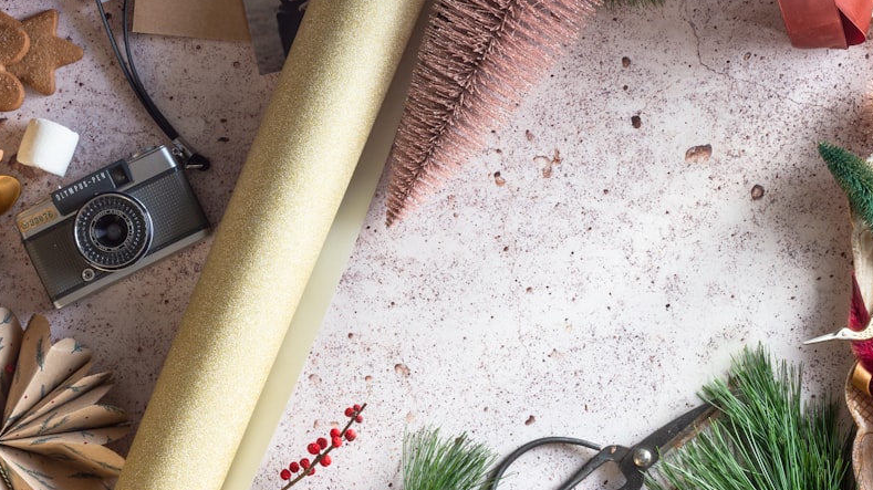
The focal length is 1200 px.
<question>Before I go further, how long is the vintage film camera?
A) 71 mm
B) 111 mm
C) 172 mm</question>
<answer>B)</answer>
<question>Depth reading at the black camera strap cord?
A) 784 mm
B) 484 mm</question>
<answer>A)</answer>
